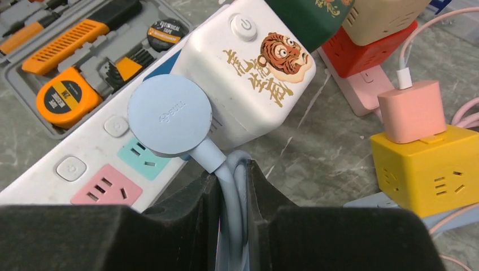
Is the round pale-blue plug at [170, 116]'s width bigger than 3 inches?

no

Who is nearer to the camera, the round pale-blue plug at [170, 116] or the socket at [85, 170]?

I'd say the round pale-blue plug.

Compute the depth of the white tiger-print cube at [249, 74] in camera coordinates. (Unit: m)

It's about 0.111 meters away.

